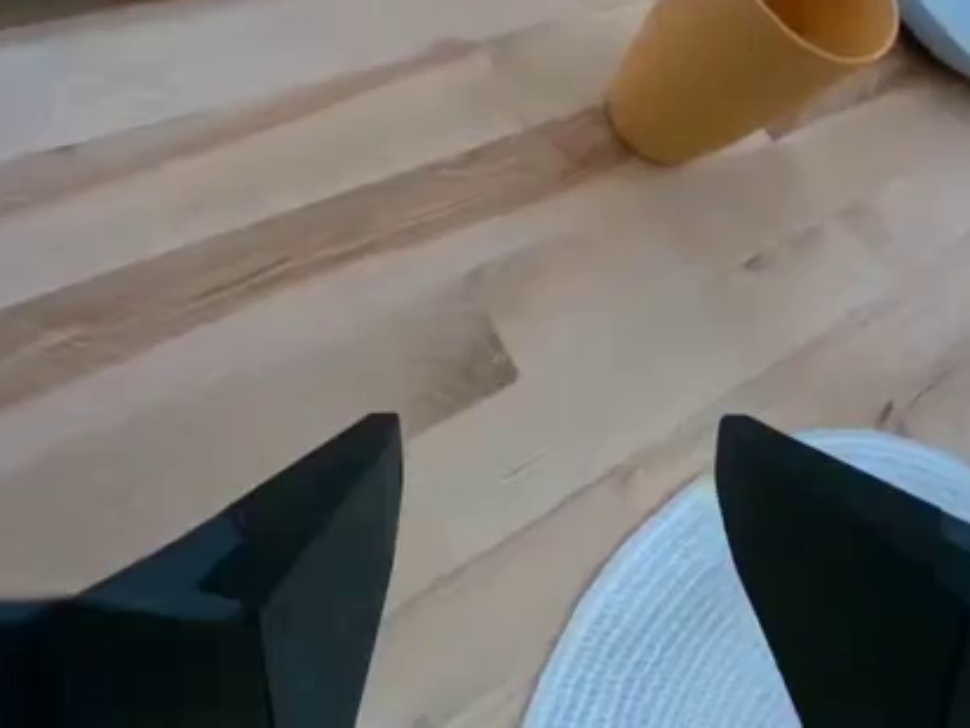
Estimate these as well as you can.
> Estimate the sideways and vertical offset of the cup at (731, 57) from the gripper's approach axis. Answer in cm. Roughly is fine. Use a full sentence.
In the gripper's own frame, pointing the fingers straight at the cup at (731, 57) calls for a shift of 8 centimetres to the right and 5 centimetres up.
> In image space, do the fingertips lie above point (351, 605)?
Yes.
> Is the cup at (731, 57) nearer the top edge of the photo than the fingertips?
Yes.
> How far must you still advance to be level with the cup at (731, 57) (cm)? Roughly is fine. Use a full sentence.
To be level with the cup at (731, 57), the gripper must still advance 19 centimetres.
